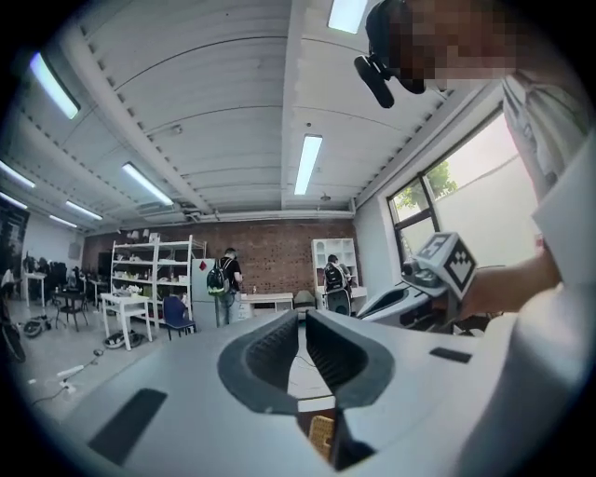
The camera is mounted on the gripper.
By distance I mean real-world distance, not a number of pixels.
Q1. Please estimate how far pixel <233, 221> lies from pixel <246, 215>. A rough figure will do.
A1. Roughly 16 in.

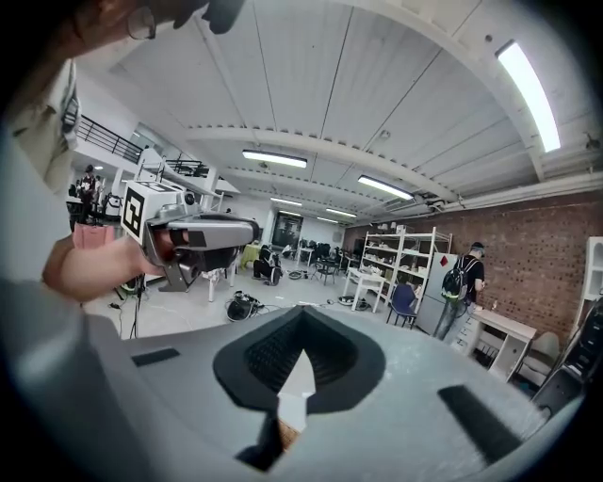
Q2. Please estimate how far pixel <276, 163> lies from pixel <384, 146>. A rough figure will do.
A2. Roughly 96 in.

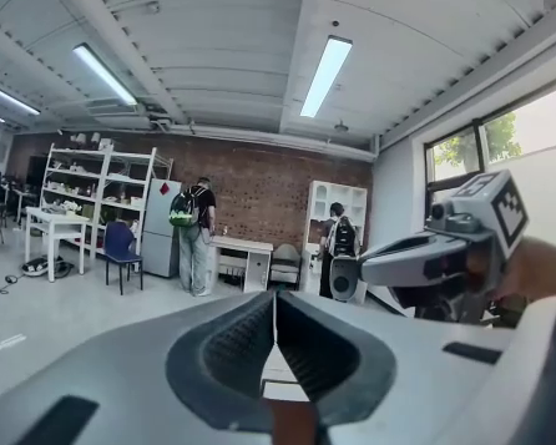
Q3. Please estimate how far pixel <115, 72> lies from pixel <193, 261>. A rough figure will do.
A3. Roughly 118 in.

